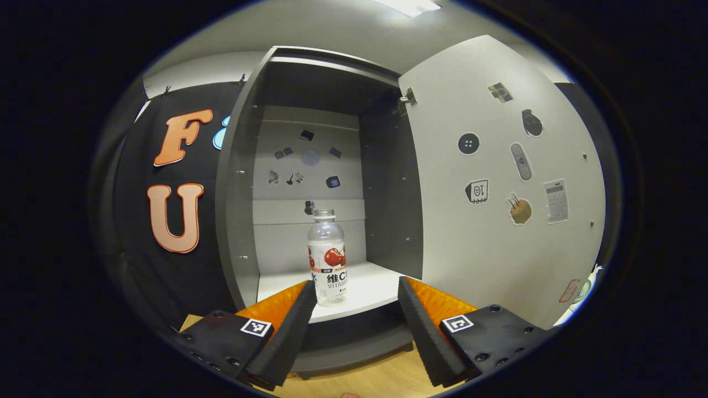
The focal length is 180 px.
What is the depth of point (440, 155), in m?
0.306
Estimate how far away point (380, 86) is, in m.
0.414
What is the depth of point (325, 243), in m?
0.279
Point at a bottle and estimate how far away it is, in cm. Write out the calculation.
Location: (325, 235)
Endpoints: (308, 259), (345, 256)
Apparent size = √((345 - 308)² + (259 - 256)²) = 37 px
True size ≈ 6.3 cm
Depth = focal length · true size / apparent size = 180 · 6.3 / 37 = 30.6 cm
